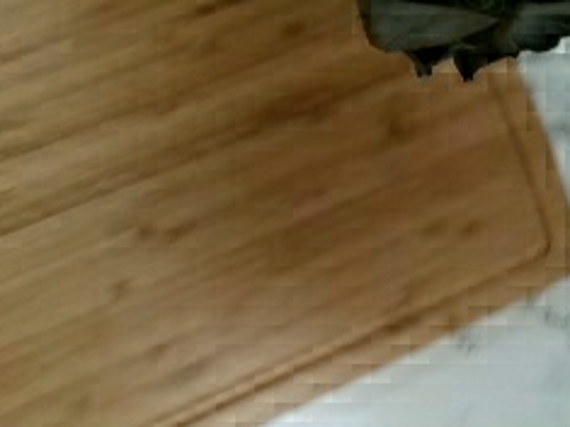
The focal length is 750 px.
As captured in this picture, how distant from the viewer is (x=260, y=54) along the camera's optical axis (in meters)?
0.409

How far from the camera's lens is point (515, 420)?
1.253 feet

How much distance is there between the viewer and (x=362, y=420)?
380 millimetres

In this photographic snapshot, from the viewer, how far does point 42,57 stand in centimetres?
40.6

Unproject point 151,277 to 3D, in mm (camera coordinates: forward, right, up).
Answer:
(380, -67, -32)

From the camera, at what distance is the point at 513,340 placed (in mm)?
391

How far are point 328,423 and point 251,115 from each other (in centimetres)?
16.5

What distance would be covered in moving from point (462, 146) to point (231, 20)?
144 millimetres

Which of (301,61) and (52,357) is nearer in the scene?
(52,357)

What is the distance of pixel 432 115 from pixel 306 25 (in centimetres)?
8.6

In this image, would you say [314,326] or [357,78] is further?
[357,78]

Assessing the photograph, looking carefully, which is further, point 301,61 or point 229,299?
point 301,61

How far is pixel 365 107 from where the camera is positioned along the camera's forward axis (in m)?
0.403

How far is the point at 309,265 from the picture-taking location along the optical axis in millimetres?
382

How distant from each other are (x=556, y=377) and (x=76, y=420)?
24.3cm

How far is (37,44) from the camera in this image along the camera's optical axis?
1.338 feet

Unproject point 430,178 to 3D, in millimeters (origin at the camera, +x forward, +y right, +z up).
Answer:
(395, 77, 19)

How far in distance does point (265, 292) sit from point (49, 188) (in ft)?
0.404

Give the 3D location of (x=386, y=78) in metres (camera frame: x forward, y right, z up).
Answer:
(0.407, 0.056, 0.074)

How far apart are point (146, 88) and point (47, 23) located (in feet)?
0.217

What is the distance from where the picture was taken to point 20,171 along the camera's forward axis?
0.392 meters
